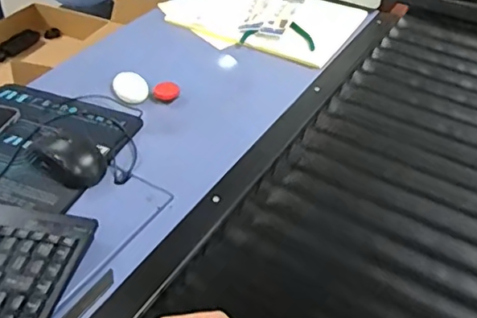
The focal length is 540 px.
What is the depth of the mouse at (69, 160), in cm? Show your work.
Opposite edges: (48, 131), (95, 185)
Real span ≈ 8.6 cm
Span in the image = √((95 - 48)² + (185 - 131)²) = 72 px
Distance = focal length × real span / span in the image = 540 × 8.6 / 72 = 64.5 cm
